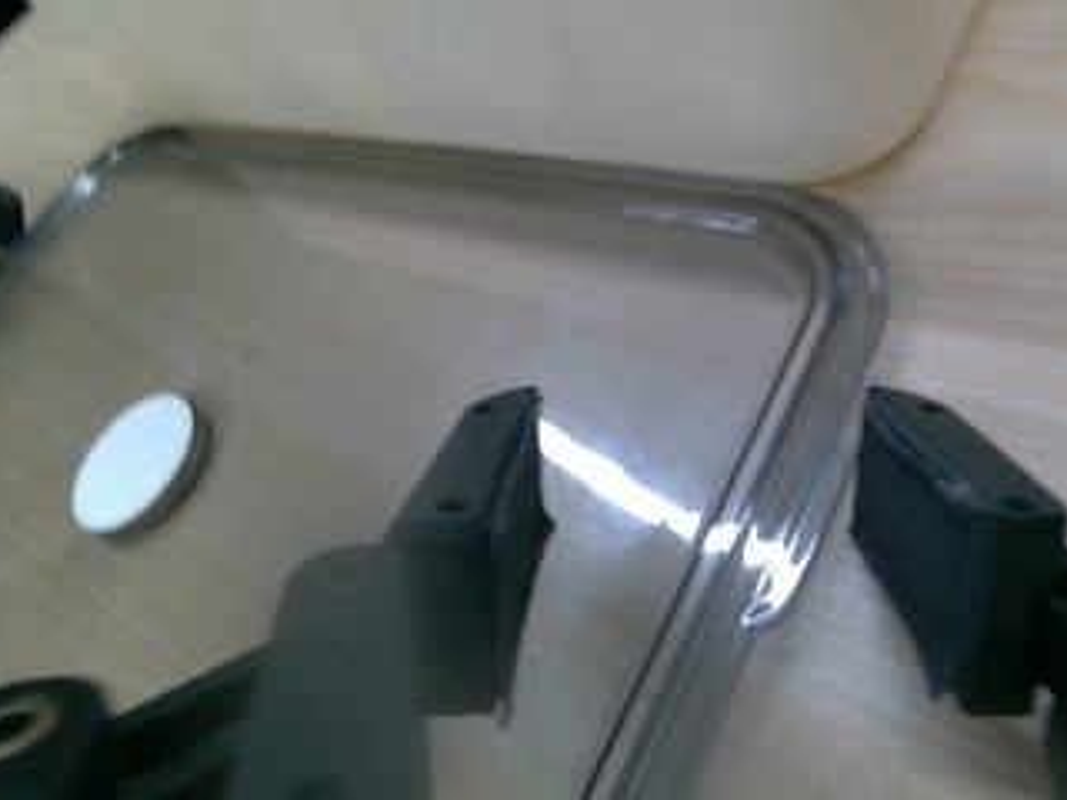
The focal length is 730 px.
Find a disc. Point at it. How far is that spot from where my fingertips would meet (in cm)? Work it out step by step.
Where the fingertips would meet: pixel (693, 441), depth ≈ 11.2 cm
Disc: pixel (138, 461), depth ≈ 16.8 cm
Forward = object depth - fingertip depth = 16.8 - 11.2 = 5.6 cm
Right of the fingertips ≈ -12.5 cm
Down from the fingertips ≈ 0.8 cm
Distance = √(forward² + right² + down²) = √(5.6² + (-12.5)² + 0.8²) = 13.7 cm
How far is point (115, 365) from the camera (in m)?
0.203
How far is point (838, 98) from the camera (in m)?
0.124
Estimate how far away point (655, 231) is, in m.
0.154
